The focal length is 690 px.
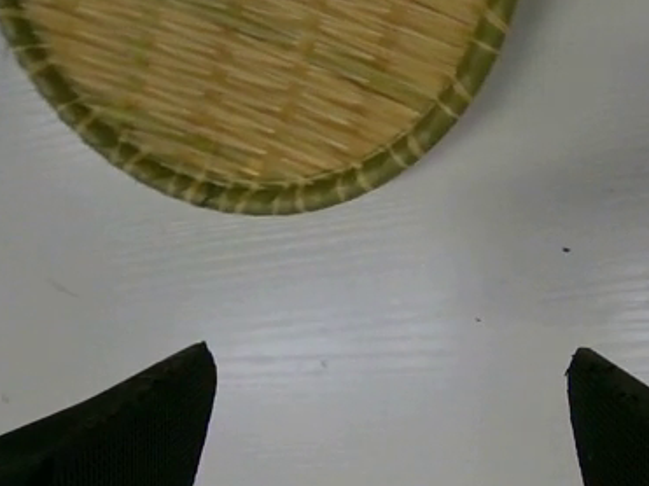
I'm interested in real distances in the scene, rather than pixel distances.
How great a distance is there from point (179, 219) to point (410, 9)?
12.2 centimetres

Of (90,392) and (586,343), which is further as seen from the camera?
(90,392)

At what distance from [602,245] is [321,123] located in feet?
0.35

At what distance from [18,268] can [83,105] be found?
0.09 meters

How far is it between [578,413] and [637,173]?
0.395 ft

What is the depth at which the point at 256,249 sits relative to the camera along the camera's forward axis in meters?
0.27

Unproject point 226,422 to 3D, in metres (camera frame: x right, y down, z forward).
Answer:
(-0.042, 0.079, 0.305)

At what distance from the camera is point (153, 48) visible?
246mm

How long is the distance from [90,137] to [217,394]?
0.12 m

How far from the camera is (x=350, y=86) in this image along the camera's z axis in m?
0.23

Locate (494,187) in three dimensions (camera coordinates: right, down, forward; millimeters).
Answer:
(60, -19, 237)

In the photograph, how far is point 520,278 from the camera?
245 mm

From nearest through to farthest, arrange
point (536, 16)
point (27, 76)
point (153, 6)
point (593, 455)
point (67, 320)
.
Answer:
1. point (593, 455)
2. point (536, 16)
3. point (153, 6)
4. point (27, 76)
5. point (67, 320)

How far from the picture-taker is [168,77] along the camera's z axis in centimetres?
24.7

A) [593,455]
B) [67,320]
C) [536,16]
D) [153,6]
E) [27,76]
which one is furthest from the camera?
[67,320]

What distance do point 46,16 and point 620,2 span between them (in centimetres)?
19.0

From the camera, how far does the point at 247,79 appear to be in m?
0.24

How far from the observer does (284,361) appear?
0.29 m

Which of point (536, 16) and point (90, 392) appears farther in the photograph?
point (90, 392)

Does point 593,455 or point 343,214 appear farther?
point 343,214

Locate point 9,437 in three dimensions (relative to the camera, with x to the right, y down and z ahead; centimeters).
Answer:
(-4.3, 2.7, 9.9)

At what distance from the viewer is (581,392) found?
12.9 cm

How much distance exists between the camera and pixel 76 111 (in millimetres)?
253
